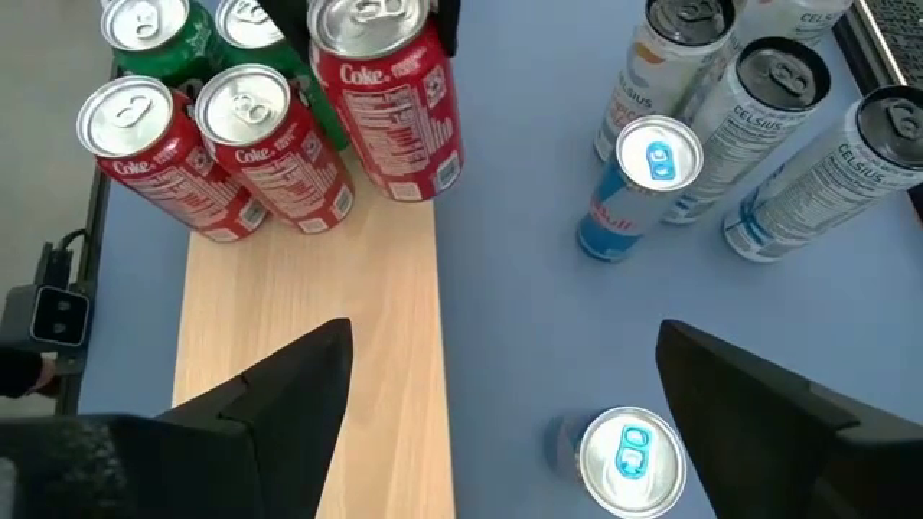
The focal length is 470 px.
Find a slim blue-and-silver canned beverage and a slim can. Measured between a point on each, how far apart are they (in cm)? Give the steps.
Slim blue-and-silver canned beverage: pixel (655, 163), depth ≈ 27.9 cm
Slim can: pixel (770, 91), depth ≈ 26.8 cm
Offset in the image plane ≈ 7.5 cm
Depth offset = 27.9 - 26.8 = 1.1 cm
Total distance = √(offset in the image plane² + depth offset²) = √(7.5² + 1.1²) = 7.6 cm
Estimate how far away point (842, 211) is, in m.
0.29
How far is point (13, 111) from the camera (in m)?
1.52
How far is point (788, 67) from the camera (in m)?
0.27
